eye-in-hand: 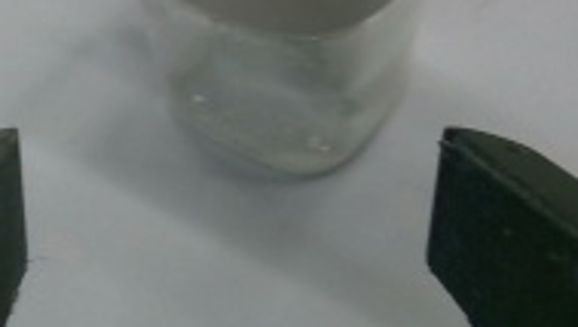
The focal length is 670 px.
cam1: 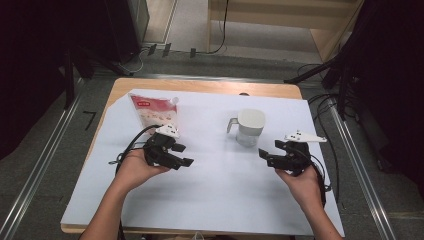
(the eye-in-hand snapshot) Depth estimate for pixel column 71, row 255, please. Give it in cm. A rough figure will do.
20

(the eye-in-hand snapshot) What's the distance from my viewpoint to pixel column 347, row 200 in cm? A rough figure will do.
21

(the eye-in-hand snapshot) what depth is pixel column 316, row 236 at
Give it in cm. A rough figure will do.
20

